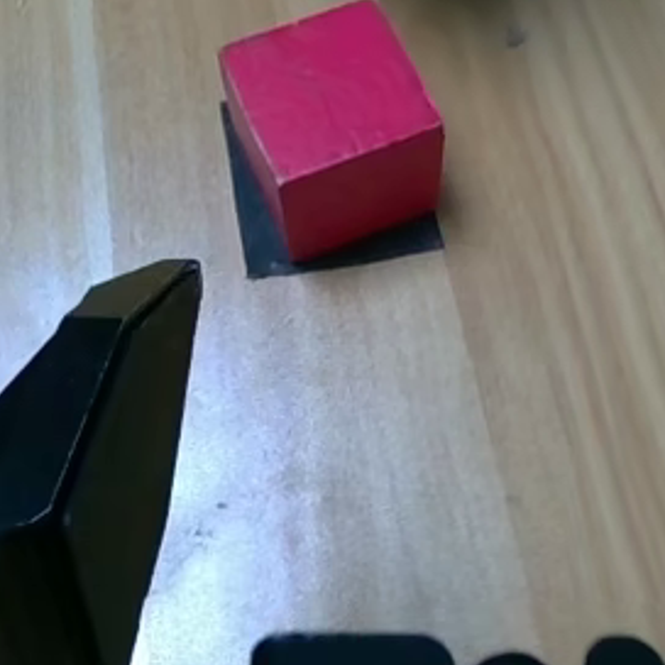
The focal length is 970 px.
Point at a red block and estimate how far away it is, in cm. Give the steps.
Location: (338, 123)
Endpoints: (297, 23), (379, 230)
Apparent span = sqrt((379 - 297)**2 + (230 - 23)**2) = 223 px
Real span ~ 5.3 cm
Depth = focal length * real span / apparent span = 970 * 5.3 / 223 = 23.1 cm
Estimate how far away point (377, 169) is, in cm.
22.0
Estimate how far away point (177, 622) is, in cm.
19.7
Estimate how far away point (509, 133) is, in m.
0.254
